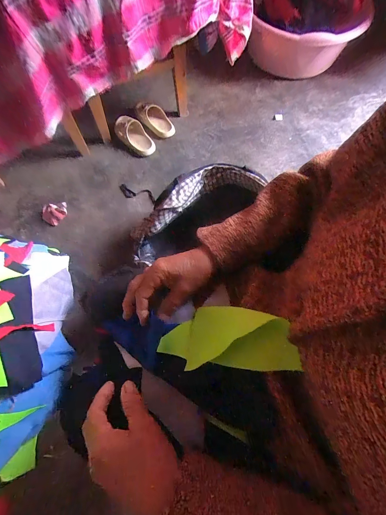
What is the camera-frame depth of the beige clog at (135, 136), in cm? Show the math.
Opposite edges: (119, 117), (147, 156)
Real size across the line of sight ≈ 19.9 cm
Apparent size = √((147 - 119)² + (156 - 117)²) = 48 px
Focal length ≈ 260 px
Depth = focal length · real size / apparent size = 260 · 19.9 / 48 = 107.8 cm
